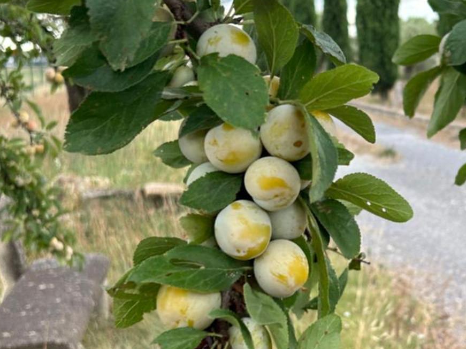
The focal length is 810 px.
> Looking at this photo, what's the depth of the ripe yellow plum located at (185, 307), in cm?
41.3 cm.
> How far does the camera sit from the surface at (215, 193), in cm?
42.5 cm.
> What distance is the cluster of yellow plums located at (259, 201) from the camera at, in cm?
42.1 cm.
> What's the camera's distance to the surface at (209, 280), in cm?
39.9 cm.
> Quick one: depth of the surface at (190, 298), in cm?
41.5 cm.
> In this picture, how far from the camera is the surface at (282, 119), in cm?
41.6 cm.
